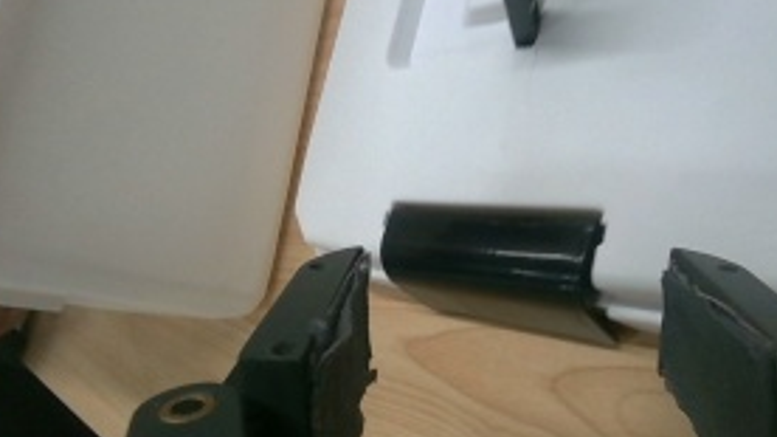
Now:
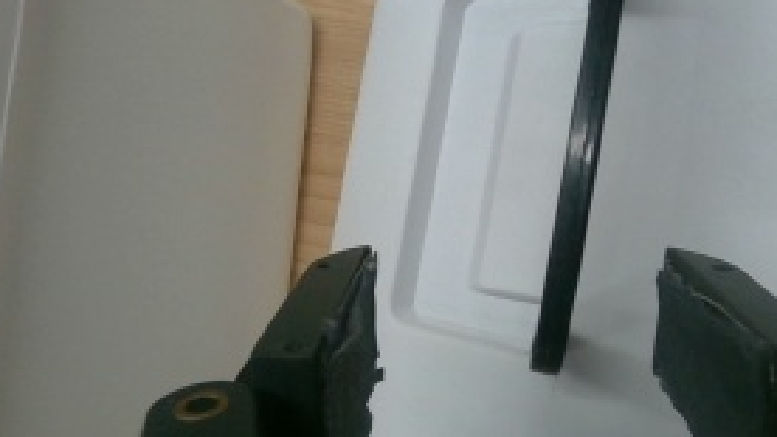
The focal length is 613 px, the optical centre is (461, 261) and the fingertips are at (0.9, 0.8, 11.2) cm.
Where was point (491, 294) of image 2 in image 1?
[480, 23]
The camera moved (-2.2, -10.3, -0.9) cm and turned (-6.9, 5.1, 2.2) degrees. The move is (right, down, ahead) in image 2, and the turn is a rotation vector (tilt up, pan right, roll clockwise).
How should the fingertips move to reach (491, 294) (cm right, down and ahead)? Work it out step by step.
Same point in image 1: (480, 23)
Lens distortion: small
Corrected for the turn = (480, 23) rotated by (6.9, -5.1, -2.2) degrees = (414, -67)
Parallax in y = -67 - 294 = -361 px
Pixels from centre = -67 - 261 = -328 px
Depth = (focal length * move down - pixels from centre * move ahead) / parallax = (613 * (-10.3) - (-328) * (-0.9)) / (-361) = (-6313.9 - 295.2) / (-361) = -6609.1 / (-361) = 18.3 cm
Right of the camera = (x - centre x) * depth / focal length = (491 - 461) * 18.3 / 613 = 0.9 cm
Down from the camera = (y - centre y) * depth / focal length = (294 - 261) * 18.3 / 613 = 1.0 cm
Offset = (right, down, depth) - fingertips = (0.9, 1.0, 18.3) - (0.9, 0.8, 11.2) = (0.0, 0.2, 7.1) cm
Between the fingers? no
